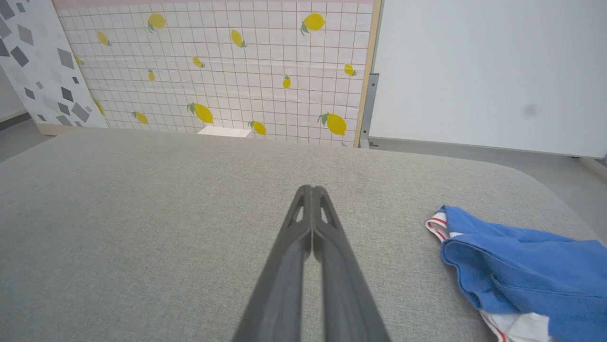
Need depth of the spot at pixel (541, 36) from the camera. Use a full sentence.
The distance from the camera to the spot at pixel (541, 36) is 72.5 centimetres.

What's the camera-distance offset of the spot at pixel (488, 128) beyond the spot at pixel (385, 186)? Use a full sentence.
Compared with the spot at pixel (385, 186), the spot at pixel (488, 128) is farther from the lens by 57.4 centimetres.

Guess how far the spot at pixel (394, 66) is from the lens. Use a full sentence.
The spot at pixel (394, 66) is at a depth of 85.8 centimetres.

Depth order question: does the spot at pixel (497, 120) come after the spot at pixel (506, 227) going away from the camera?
yes

